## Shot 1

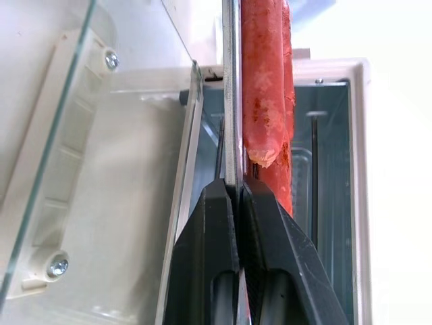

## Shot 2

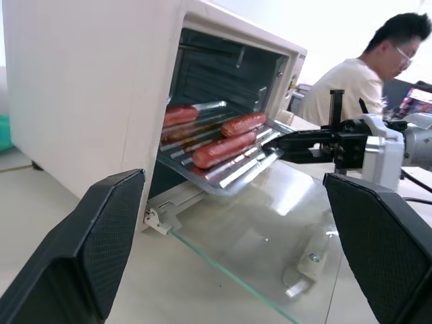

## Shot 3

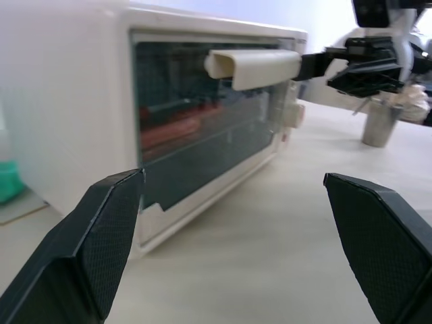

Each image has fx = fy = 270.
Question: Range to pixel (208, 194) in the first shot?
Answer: Somewhere near 3.1 inches.

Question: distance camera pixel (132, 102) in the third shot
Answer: About 6.3 inches from the camera.

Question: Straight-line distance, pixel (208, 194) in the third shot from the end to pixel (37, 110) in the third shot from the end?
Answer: roughly 5.7 inches

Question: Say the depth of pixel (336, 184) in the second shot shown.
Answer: Close to 3.7 inches.

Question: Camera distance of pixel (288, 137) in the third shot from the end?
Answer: Its depth is about 4.3 inches.

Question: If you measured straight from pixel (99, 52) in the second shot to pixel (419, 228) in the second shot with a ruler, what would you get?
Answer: approx 8.0 inches

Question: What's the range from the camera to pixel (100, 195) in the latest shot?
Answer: Pixel (100, 195) in the latest shot sits about 2.8 inches away.

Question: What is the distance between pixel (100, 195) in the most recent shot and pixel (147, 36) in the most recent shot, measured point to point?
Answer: Roughly 4.6 inches.

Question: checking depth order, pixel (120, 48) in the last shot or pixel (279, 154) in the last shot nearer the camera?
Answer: Looks like pixel (120, 48) in the last shot.

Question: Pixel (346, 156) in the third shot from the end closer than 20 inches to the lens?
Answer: yes

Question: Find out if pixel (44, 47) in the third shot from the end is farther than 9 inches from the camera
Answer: no

